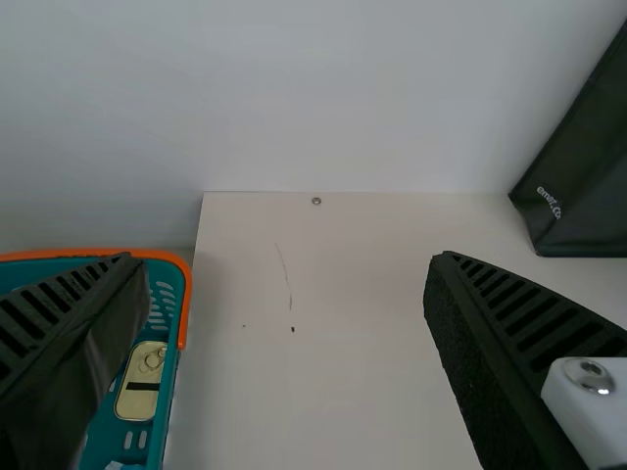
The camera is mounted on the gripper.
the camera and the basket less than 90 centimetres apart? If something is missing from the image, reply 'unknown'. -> yes
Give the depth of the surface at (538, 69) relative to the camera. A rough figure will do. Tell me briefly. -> Estimated at 45 centimetres.
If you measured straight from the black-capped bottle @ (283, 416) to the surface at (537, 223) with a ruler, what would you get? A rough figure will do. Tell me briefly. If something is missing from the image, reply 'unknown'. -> unknown
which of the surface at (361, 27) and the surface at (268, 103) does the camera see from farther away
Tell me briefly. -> It's the surface at (268, 103).
